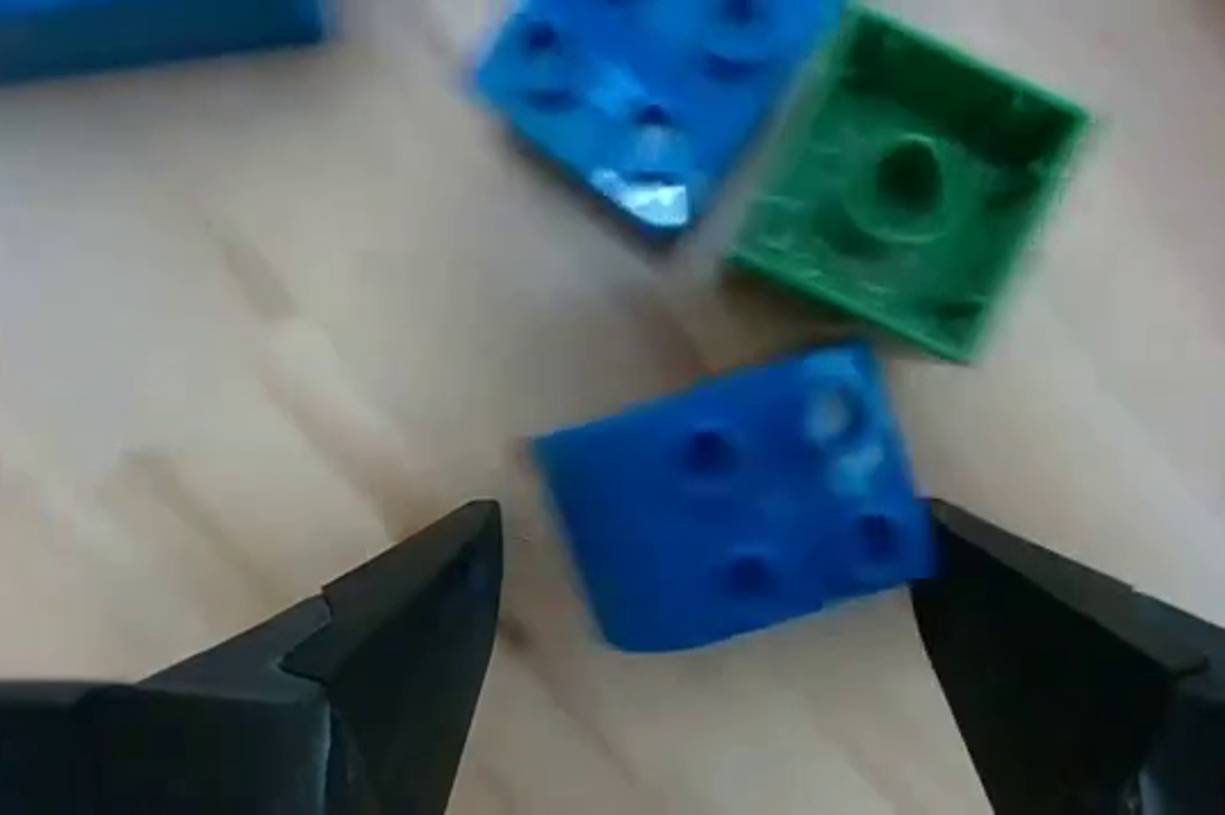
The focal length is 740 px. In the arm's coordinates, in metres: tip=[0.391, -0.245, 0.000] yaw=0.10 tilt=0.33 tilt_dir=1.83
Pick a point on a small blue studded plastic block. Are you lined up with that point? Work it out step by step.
Small blue studded plastic block: at (741, 524)
Spot straight below the gripper: (703, 533)
Error right in the picture ≈ 0.003 m
Error up in the picture ≈ 0.006 m
Picture right, in the arm's axes = (cos(yaw), sin(yaw)) = (cos(0.10), sin(0.10)) = (0.995, 0.100)
Picture up, in the arm's axes = (-sin(yaw), cos(yaw)) = (-0.100, 0.995)
Move = error right × picture right + error up × picture up = 0.003 × (0.995, 0.100) + 0.006 × (-0.100, 0.995) = (0.002, 0.006) m
New position = tip + move = (0.391, -0.245) + (0.002, 0.006) = (0.393, -0.239) m
Length of the move = √(0.002² + 0.006²) = 0.006 m
Lined up (within 0.02 m)? 0.006 < 0.02, so yes
